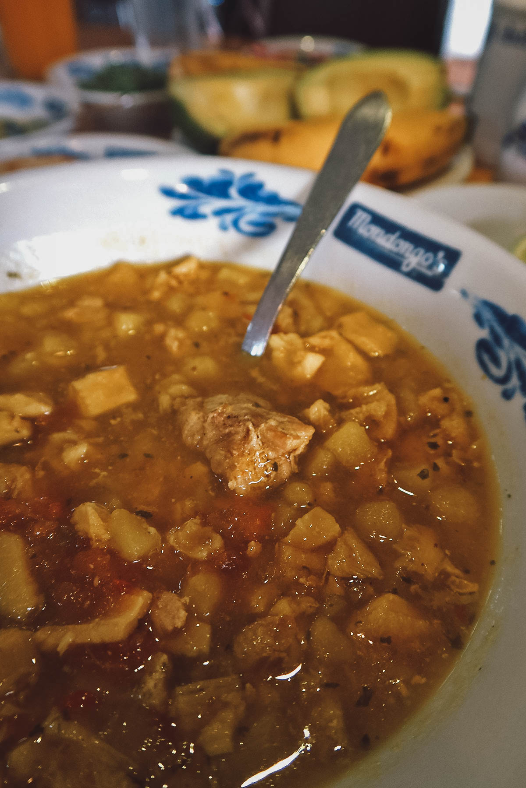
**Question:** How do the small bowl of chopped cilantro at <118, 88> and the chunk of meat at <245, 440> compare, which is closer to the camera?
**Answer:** The chunk of meat

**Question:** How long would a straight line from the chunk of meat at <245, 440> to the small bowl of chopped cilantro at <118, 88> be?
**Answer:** 36 cm

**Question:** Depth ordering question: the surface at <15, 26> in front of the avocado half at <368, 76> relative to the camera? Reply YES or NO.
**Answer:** NO

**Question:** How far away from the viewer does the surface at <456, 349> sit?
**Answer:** 28 cm

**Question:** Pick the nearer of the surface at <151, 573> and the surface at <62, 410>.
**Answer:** The surface at <151, 573>

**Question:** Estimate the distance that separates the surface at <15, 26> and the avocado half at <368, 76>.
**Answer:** 36 cm

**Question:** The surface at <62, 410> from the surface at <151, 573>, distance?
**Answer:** 8 cm

